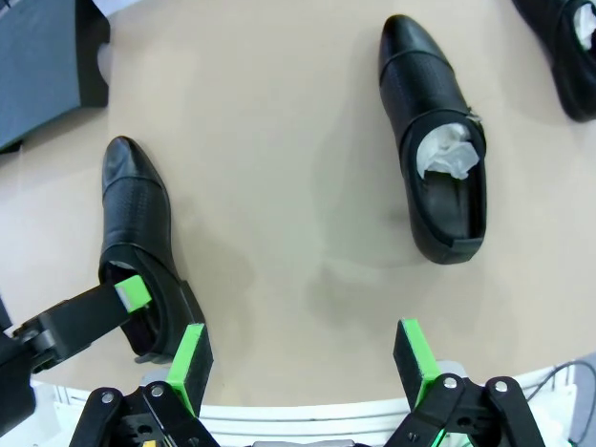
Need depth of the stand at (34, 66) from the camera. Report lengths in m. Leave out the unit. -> 0.364
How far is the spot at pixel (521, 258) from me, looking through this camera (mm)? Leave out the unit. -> 327
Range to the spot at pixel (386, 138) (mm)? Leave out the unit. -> 360
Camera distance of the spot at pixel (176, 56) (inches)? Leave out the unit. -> 16.2
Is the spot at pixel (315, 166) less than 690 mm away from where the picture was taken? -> yes
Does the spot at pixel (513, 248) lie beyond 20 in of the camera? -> no
